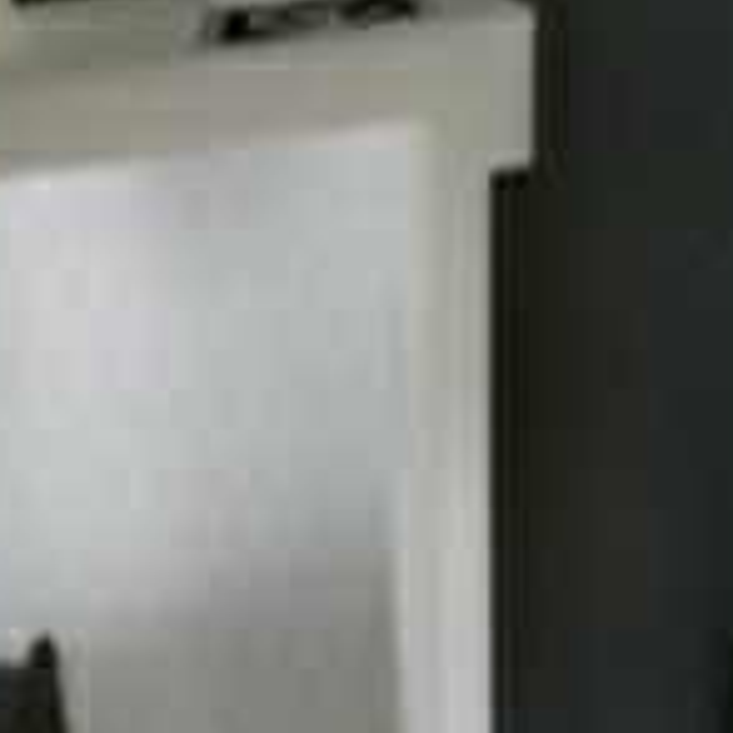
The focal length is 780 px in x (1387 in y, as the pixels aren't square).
**Under 10 cm from the camera, point 37,57?**
Yes.

**Under 5 cm from the camera, point 346,471?**
No.

**Under 20 cm from the camera, point 361,172?**
Yes.

**Under 30 cm from the camera, point 261,521?**
Yes.

**Under 10 cm from the camera, point 142,47?**
Yes.

**Under 8.5 cm from the camera, point 506,231?**
No.

**Tell me the distance from the camera to point 82,226. I need it in centimetres. Tell me briefly.**
Estimated at 10.7 cm.

**How far does point 506,231 sit from point 346,471 (centimetres)? Tell me briefly.**
Looks like 3.1 cm.

